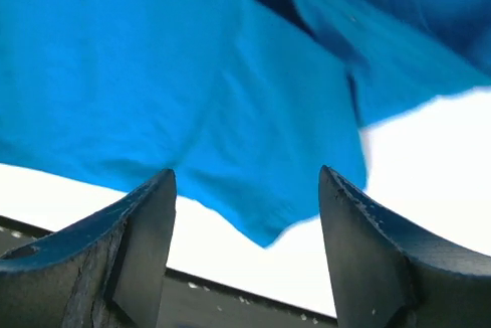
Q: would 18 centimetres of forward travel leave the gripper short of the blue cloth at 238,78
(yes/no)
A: No.
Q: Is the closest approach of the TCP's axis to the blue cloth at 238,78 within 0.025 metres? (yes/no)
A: No.
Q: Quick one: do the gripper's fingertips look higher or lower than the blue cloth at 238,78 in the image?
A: Lower.
